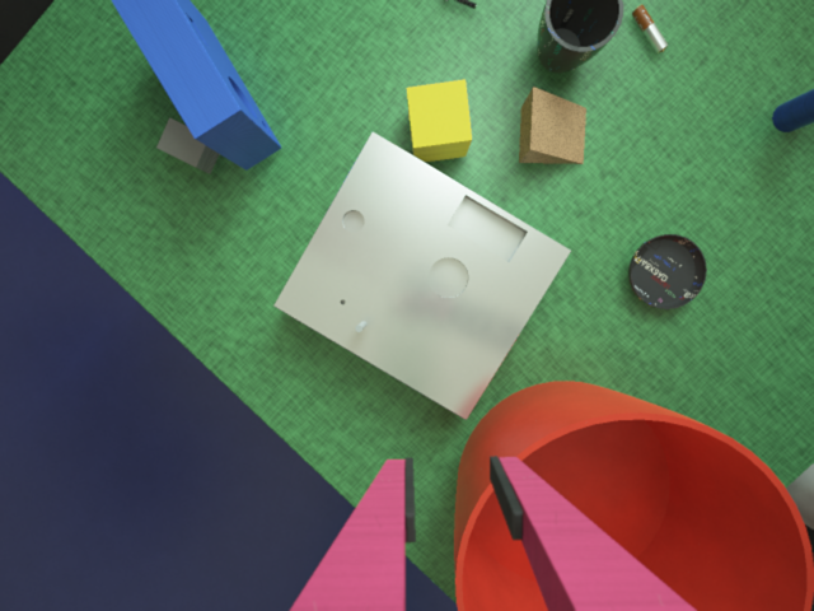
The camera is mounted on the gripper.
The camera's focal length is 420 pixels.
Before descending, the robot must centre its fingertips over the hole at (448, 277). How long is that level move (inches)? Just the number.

1.9

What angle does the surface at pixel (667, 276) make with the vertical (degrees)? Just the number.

90

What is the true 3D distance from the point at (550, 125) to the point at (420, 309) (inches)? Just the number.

7.9

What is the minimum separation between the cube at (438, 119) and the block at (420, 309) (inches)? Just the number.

0.2

